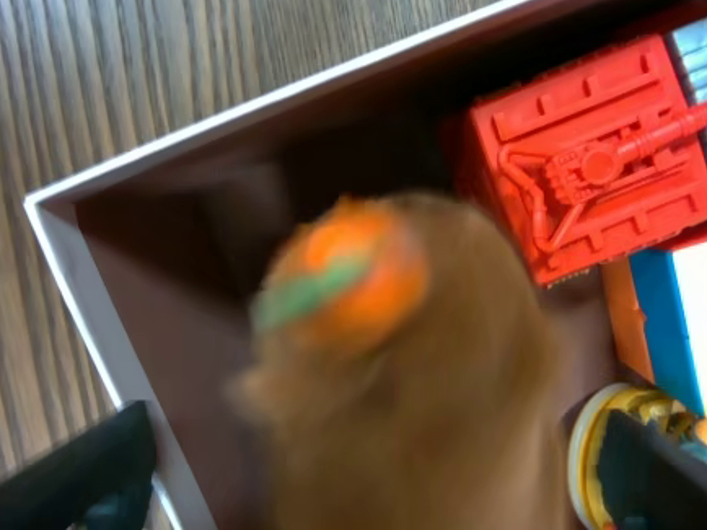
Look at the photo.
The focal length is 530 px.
- L/R of the red toy at x=588, y=173 w.r.t. gripper: Right.
- the red toy at x=588, y=173 along-axis distance ahead of gripper: 4.4 cm.
